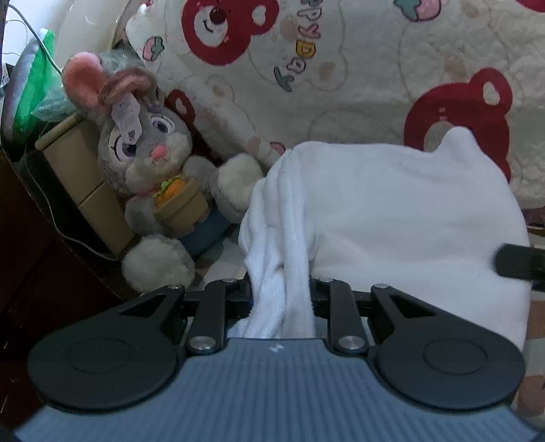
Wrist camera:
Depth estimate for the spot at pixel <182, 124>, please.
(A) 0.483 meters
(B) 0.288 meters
(A) 0.483 meters
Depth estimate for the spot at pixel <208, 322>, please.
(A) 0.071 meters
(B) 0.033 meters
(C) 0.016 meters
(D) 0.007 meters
(A) 0.071 meters
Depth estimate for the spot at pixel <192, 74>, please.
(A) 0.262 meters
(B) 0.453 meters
(B) 0.453 meters
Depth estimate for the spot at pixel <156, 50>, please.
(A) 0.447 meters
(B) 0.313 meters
(A) 0.447 meters
